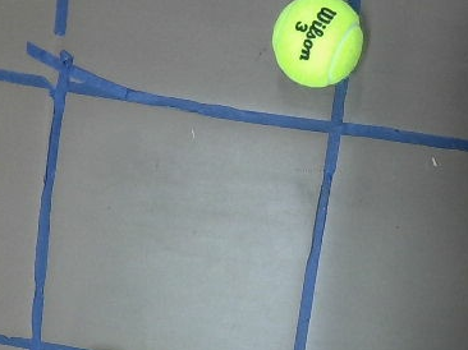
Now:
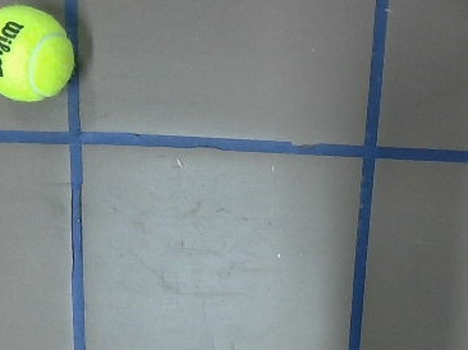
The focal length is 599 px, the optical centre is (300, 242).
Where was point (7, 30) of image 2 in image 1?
[321, 15]
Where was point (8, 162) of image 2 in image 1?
[265, 145]
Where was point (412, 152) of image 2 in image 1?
out of view
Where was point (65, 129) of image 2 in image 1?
[328, 118]
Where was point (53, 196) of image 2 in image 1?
[303, 181]
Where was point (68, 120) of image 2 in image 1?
[332, 109]
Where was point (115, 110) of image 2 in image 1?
[380, 104]
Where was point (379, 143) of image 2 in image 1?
out of view
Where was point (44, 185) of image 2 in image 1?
[296, 170]
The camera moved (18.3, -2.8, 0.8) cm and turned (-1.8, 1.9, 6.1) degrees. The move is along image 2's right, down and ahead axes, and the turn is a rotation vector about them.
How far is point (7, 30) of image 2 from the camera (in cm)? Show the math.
Same point in image 1: (321, 15)
Lens distortion: small
Corrected for the turn = (321, 15) rotated by (1.8, -1.9, -6.1) degrees = (276, -7)
Disparity in x = 276 - 7 = 269 px
Pixels from centre = 276 - 300 = -24 px
Depth = (focal length * move right - pixels from centre * move ahead) / disparity = (599 * 18.3 - (-24) * 0.8) / 269 = (10961.7 - (-19.2)) / 269 = 10980.9 / 269 = 40.8 cm
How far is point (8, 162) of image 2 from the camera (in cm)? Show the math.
Same point in image 1: (265, 145)
Lens distortion: small
Corrected for the turn = (265, 145) rotated by (1.8, -1.9, -6.1) degrees = (234, 131)
Disparity in x = 234 - 8 = 226 px
Pixels from centre = 234 - 300 = -66 px
Depth = (focal length * move right - pixels from centre * move ahead) / disparity = (599 * 18.3 - (-66) * 0.8) / 226 = (10961.7 - (-52.8)) / 226 = 11014.5 / 226 = 48.7 cm
